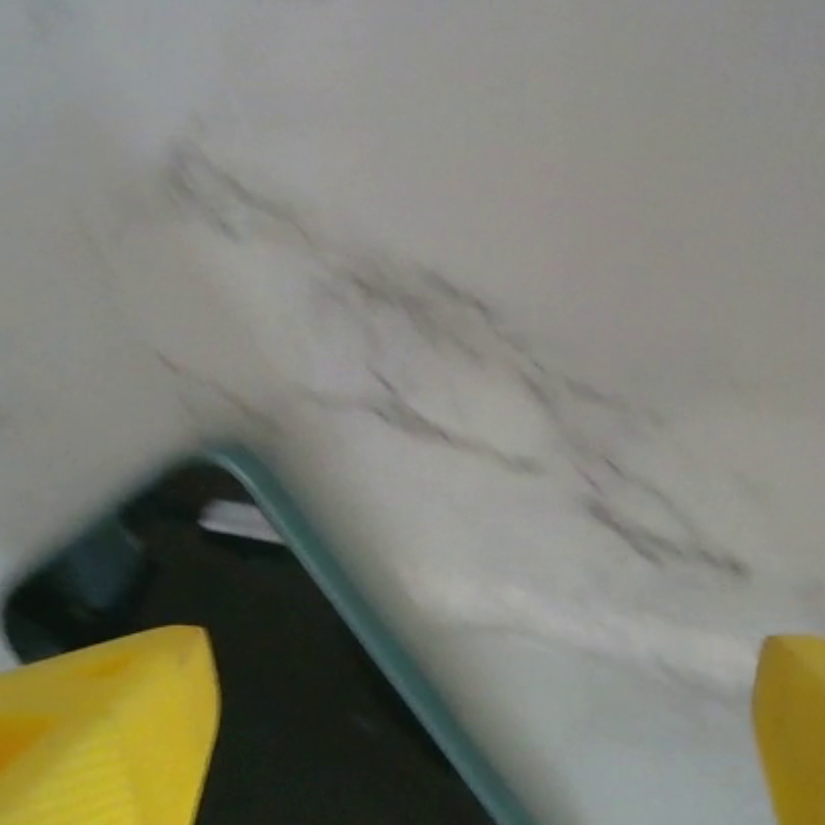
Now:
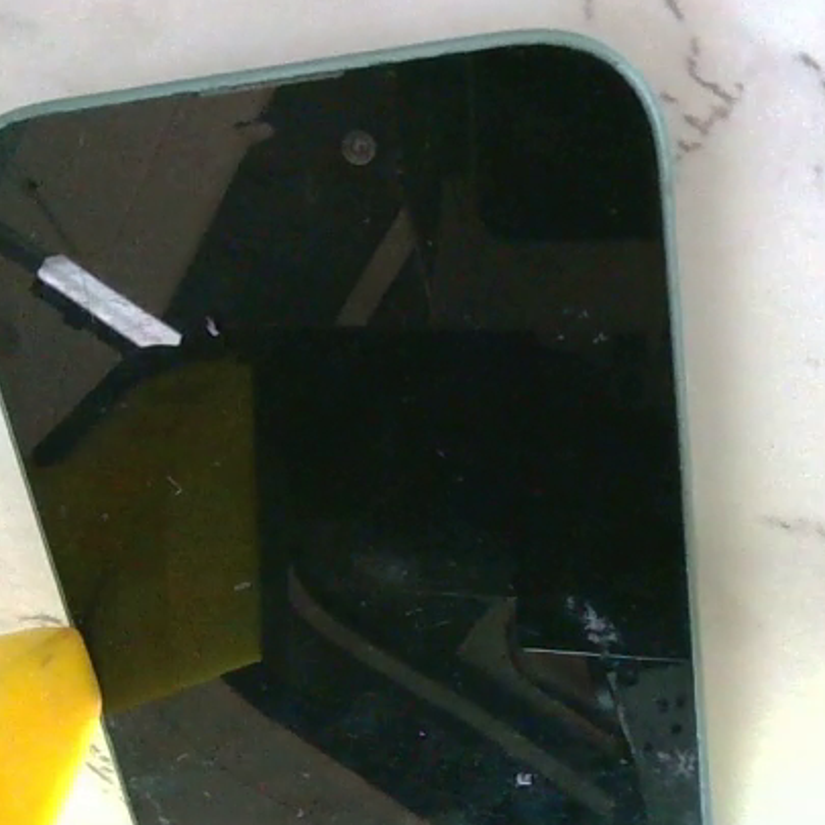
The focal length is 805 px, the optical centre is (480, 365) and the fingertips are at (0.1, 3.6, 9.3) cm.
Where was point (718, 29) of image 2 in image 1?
[253, 398]
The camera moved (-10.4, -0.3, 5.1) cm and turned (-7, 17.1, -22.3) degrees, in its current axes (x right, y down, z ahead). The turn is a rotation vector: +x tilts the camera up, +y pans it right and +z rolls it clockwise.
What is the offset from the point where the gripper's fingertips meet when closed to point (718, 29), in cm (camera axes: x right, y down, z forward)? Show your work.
In image 1: (253, 398)
Lens distortion: small
With the camera's turn undone = (253, 398) rotated by (7, -17.1, 22.3) degrees = (-11, 145)
Shift in x = -11 - 718 = -729 px
Pixels from centre = -11 - 480 = -491 px
Depth = (focal length * move right - pixels from centre * move ahead) / shift = (805 * (-10.4) - (-491) * 5.1) / (-729) = (-8372 - (-2504.1)) / (-729) = -5867.9 / (-729) = 8.0 cm
Right of the camera = (x - centre x) * depth / focal length = (718 - 480) * 8.0 / 805 = 2.4 cm
Down from the camera = (y - centre y) * depth / focal length = (29 - 365) * 8.0 / 805 = -3.3 cm
Offset = (right, down, depth) - fingertips = (2.4, -3.3, 8.0) - (0.1, 3.6, 9.3) = (2.3, -6.9, -1.3) cm
Would closing now pinch that exact spot? no
